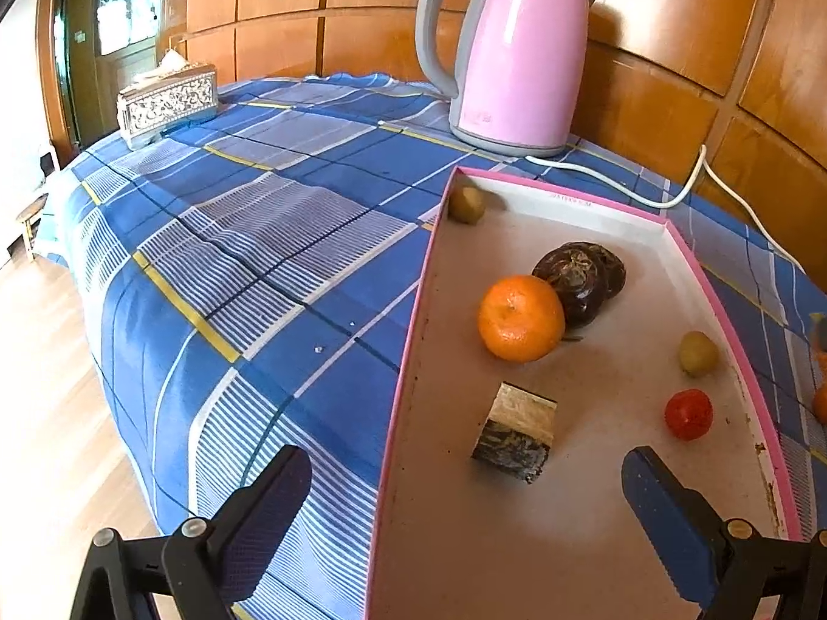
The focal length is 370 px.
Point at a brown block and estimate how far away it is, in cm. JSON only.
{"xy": [518, 432], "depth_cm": 12.4}
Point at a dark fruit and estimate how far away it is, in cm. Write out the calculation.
Position in the image: (581, 279)
Edge pixels: (554, 249), (597, 312)
Size in the image = sqrt((597 - 554)^2 + (312 - 249)^2) = 76 px
True size: about 4.1 cm
Depth = focal length * true size / size in the image = 370 * 4.1 / 76 = 20.0 cm
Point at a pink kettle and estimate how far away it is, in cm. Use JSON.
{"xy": [518, 48], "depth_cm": 29.0}
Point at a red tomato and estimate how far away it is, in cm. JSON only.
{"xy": [688, 414], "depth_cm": 15.4}
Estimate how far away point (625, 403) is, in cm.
17.7
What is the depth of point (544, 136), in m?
0.364
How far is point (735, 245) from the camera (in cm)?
36.7
